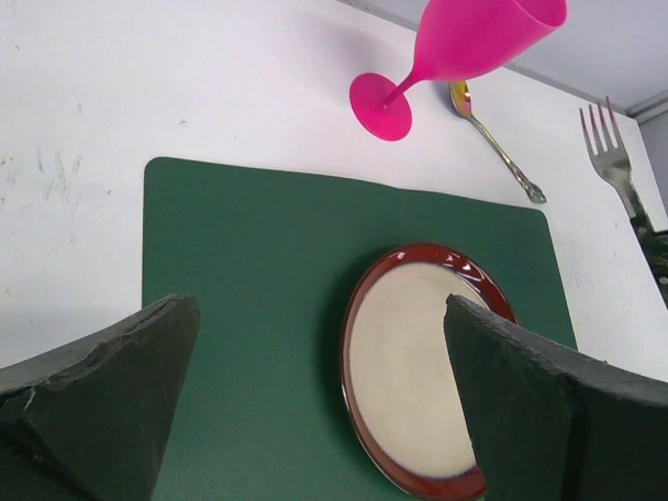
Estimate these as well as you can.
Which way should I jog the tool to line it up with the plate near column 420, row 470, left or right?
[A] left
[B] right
[B]
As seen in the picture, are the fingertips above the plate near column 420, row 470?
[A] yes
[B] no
[A]
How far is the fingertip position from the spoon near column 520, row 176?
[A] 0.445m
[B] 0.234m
[A]
